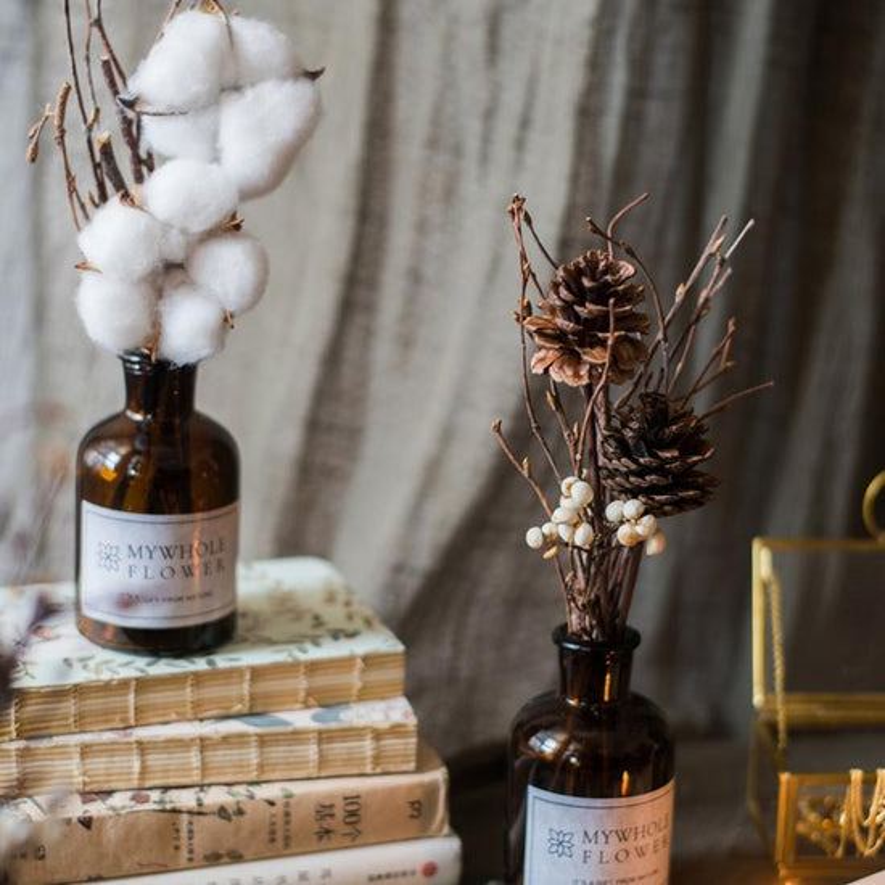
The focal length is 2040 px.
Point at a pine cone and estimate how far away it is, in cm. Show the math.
Position in the image: (589, 322)
Opposite edges: (567, 383), (612, 258)
Size in the image = √((612 - 567)² + (383 - 258)²) = 133 px
True size ≈ 5.4 cm
Distance = focal length · true size / size in the image = 2040 · 5.4 / 133 = 82.8 cm
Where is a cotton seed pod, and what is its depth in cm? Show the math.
Position in the image: (266, 132)
Opposite edges: (234, 182), (300, 78)
Size in the image = √((300 - 234)² + (182 - 78)²) = 123 px
True size ≈ 5.3 cm
Distance = focal length · true size / size in the image = 2040 · 5.3 / 123 = 87.9 cm
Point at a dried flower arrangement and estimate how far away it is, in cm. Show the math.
Position in the image: (615, 411)
Opposite edges: (602, 639), (641, 195)
Size in the image = √((641 - 602)² + (639 - 195)²) = 446 px
True size ≈ 18.5 cm
Distance = focal length · true size / size in the image = 2040 · 18.5 / 446 = 84.6 cm
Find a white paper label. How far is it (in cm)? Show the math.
Position in the image: (158, 567)
Opposite edges: (81, 567), (235, 567)
Size in the image = 235 - 81 = 154 px
True size ≈ 6.9 cm
Distance = focal length · true size / size in the image = 2040 · 6.9 / 154 = 91.4 cm
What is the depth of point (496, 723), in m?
1.188
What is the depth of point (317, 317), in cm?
111.9
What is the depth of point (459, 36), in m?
1.099
